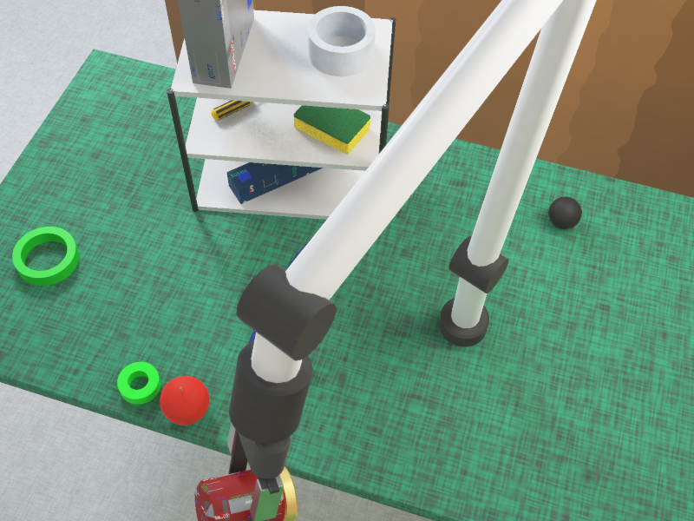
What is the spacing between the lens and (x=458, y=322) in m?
1.373

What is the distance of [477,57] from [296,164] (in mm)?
652

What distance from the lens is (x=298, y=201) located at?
1544mm

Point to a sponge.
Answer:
[333,125]

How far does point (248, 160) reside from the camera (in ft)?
4.653

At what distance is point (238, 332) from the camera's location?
1.410 metres

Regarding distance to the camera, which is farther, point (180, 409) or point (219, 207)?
point (219, 207)

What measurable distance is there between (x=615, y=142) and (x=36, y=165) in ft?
4.042

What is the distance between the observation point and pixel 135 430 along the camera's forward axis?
225.6 centimetres

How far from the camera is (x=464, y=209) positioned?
5.096 feet

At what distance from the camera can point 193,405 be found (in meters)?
1.275

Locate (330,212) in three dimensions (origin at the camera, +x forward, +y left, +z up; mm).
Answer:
(1532, 30, 84)

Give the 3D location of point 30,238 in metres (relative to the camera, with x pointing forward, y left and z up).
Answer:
(1.475, 0.533, 0.037)

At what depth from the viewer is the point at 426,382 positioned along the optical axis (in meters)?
1.366

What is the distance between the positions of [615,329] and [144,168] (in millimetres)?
870

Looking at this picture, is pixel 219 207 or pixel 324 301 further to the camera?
pixel 219 207

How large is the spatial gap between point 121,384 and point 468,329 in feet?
1.779

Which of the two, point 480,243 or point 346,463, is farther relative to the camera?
point 346,463
